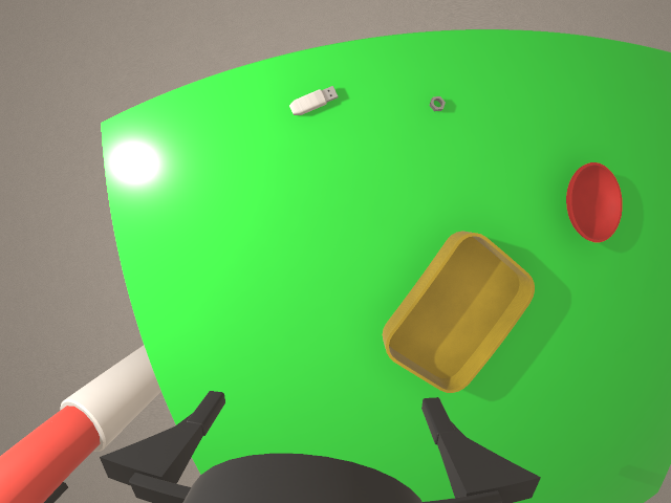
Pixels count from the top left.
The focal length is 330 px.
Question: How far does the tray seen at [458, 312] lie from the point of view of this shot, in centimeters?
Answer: 30.4 centimeters

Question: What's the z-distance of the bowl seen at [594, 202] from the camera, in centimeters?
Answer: 28.5 centimeters

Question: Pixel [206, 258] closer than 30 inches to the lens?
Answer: yes

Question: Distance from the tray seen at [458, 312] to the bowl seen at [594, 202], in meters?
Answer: 0.203 meters

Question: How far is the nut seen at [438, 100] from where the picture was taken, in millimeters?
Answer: 281 millimeters

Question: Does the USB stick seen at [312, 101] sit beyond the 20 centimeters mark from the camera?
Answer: yes

